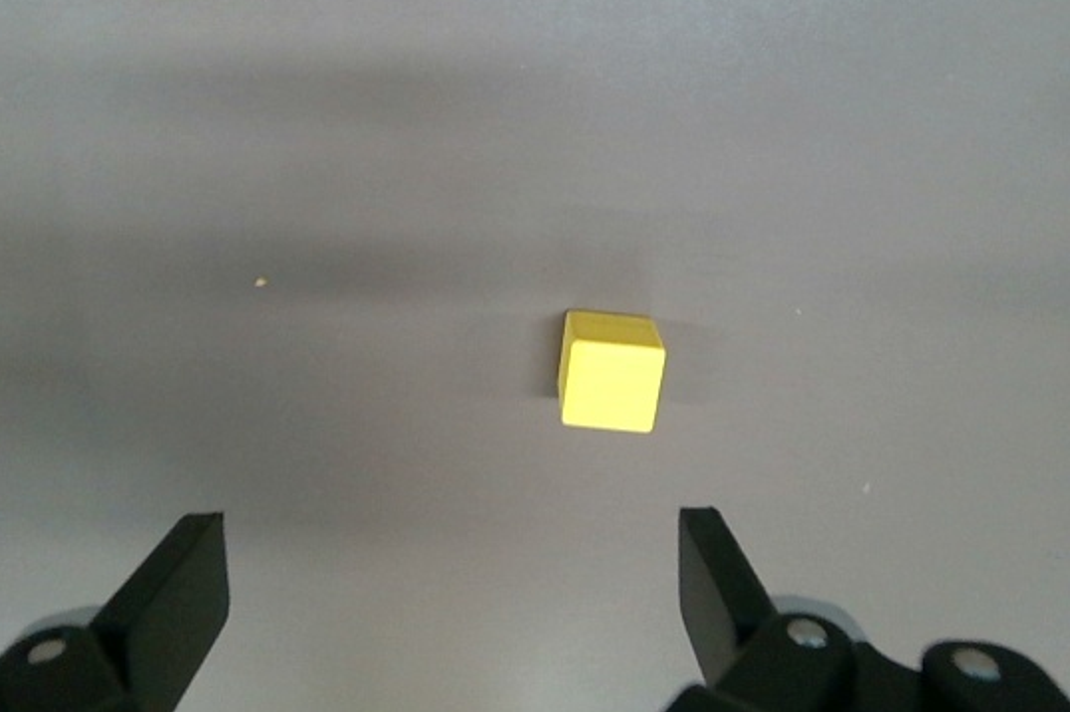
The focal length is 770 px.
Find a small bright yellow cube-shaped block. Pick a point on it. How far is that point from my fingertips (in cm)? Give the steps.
Where the fingertips would meet: at (453, 524), depth ≈ 16.4 cm
Small bright yellow cube-shaped block: at (611, 351), depth ≈ 40.8 cm
Ahead = object depth - fingertip depth = 40.8 - 16.4 = 24.4 cm
Right of the fingertips ≈ 6.8 cm
Down from the fingertips ≈ -0.3 cm
Total distance = sqrt(ahead^2 + right^2 + down^2) = sqrt(24.4^2 + 6.8^2 + (-0.3)^2) = 25.3 cm
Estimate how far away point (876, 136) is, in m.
0.415
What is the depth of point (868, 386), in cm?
45.7
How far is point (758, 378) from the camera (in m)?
0.458
